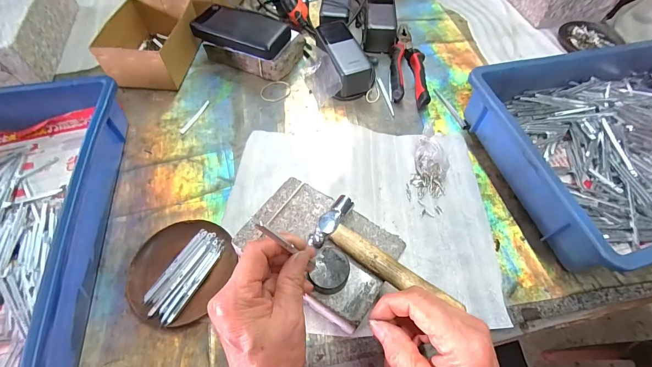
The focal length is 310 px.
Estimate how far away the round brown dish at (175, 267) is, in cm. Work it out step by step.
Edges: (129, 267), (235, 267)
Physical size parallel to the image plane ≈ 11.9 cm
Size in the image = 235 − 129 = 106 px
Depth = focal length × physical size / size in the image = 310 × 11.9 / 106 = 34.8 cm
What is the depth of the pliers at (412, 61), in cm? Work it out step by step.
Edges: (406, 26), (417, 109)
Physical size parallel to the image plane ≈ 14.7 cm
Size in the image = √((417 − 406)² + (109 − 26)²) = 84 px
Depth = focal length × physical size / size in the image = 310 × 14.7 / 84 = 54.2 cm
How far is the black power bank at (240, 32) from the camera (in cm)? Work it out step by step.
Edges: (196, 17), (286, 43)
Physical size parallel to the image plane ≈ 15.5 cm
Size in the image = √((286 − 196)² + (43 − 17)²) = 94 px
Depth = focal length × physical size / size in the image = 310 × 15.5 / 94 = 51.1 cm
